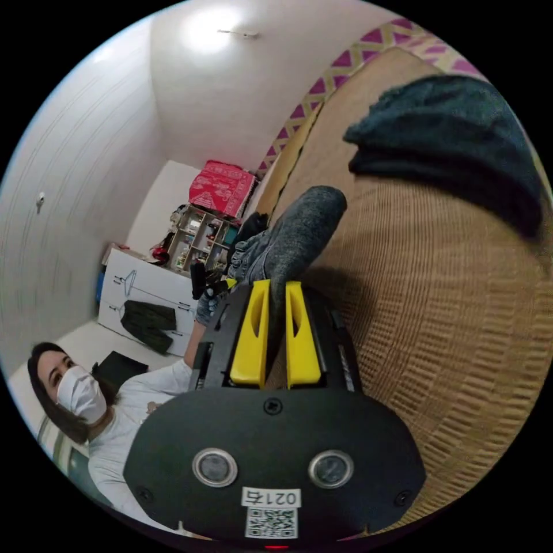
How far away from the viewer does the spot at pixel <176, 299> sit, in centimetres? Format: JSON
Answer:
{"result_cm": 193}
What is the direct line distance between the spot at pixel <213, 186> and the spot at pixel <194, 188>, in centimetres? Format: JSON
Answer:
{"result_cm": 29}
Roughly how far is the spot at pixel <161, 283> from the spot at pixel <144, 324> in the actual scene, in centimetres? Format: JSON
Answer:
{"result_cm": 71}
